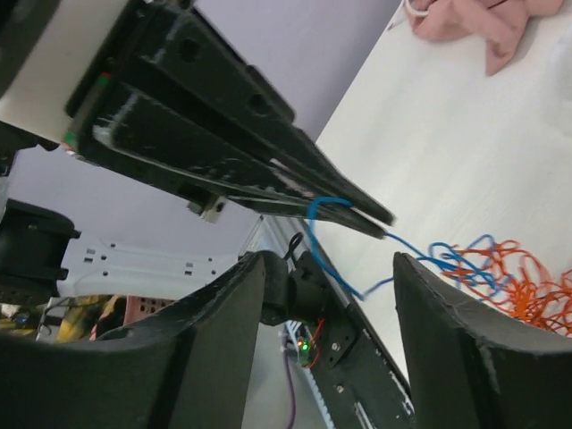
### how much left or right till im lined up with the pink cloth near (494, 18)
right 19.0 cm

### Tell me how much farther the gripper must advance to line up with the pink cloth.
37.3 cm

